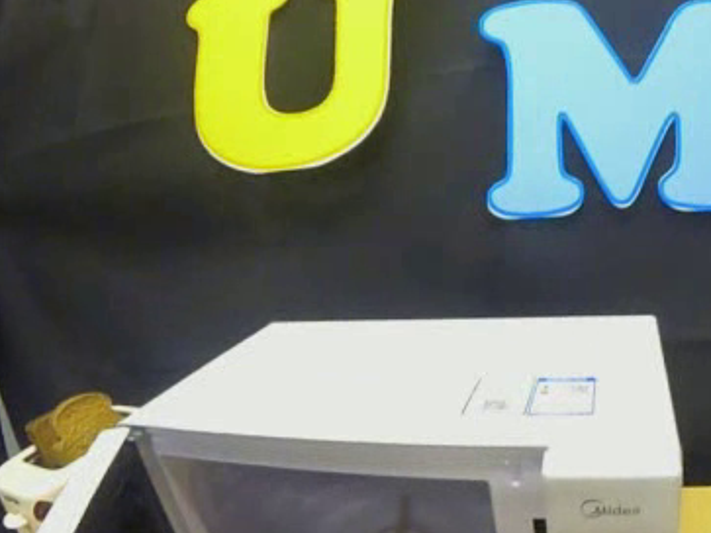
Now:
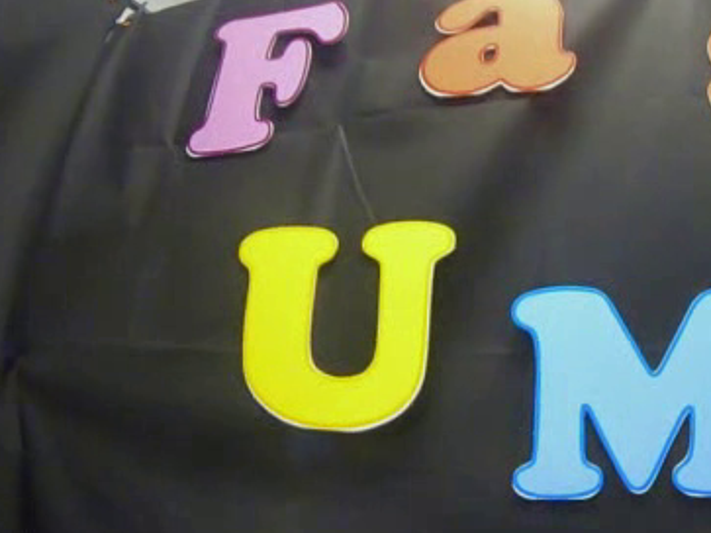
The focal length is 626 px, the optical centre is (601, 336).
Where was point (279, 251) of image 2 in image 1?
[228, 7]
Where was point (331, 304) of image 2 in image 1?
[285, 46]
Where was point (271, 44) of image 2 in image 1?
out of view
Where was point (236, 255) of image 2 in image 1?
[184, 21]
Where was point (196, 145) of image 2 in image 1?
out of view
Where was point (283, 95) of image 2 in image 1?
out of view
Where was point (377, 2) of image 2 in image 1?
out of view
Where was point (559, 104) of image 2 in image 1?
out of view
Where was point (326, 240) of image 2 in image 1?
out of view
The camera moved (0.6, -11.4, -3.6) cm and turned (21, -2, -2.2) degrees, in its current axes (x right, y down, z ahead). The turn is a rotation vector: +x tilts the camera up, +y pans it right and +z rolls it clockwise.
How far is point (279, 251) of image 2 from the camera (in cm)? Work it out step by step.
Match in image 1: (228, 7)
Lens distortion: too large to triangulate
Estimated depth ≈ 78.8 cm
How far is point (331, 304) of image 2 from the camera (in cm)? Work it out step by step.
Match in image 1: (285, 46)
Lens distortion: too large to triangulate
Estimated depth ≈ 79.3 cm
